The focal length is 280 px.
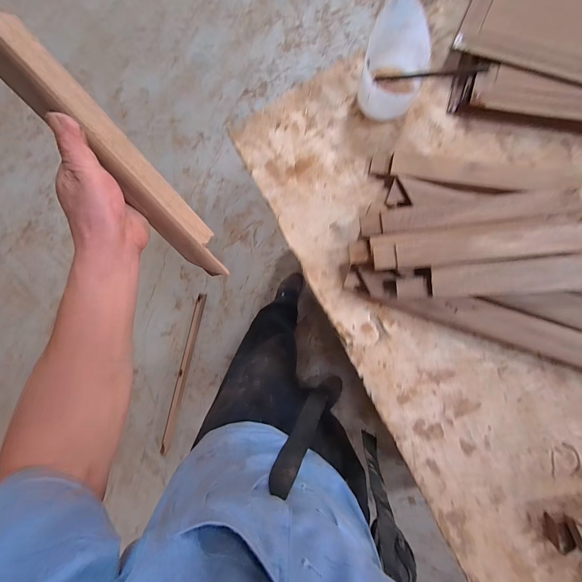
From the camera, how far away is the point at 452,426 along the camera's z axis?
489mm

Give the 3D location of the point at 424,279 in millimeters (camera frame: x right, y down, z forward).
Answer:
(199, -18, 434)

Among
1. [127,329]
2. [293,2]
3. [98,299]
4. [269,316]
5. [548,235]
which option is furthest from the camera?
[293,2]

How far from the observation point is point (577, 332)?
45.1cm

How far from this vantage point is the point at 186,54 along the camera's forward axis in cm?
123.4

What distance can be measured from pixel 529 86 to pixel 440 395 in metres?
0.503

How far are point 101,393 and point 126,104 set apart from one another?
1.552m

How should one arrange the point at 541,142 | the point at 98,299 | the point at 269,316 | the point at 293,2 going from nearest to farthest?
1. the point at 98,299
2. the point at 541,142
3. the point at 269,316
4. the point at 293,2

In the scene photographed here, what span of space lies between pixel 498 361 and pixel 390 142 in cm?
40.1

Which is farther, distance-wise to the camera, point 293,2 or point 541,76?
point 293,2

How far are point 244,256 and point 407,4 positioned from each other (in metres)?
0.982

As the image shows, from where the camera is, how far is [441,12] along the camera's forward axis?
46.2cm

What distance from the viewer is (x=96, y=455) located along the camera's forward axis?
27.0 centimetres

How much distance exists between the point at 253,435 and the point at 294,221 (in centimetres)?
38.4

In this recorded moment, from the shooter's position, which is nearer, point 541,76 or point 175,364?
point 541,76

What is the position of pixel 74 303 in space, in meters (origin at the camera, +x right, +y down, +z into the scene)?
(-0.197, 0.011, 0.248)

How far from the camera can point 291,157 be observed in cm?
49.4

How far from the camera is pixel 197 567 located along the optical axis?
0.657 ft

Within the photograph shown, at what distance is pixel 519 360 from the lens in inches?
18.88

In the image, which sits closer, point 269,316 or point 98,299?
point 98,299

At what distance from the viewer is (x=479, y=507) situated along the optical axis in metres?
0.487

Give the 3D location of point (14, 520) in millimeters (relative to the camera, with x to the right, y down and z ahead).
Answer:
(-189, 156, 193)

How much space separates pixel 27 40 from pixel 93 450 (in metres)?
0.360
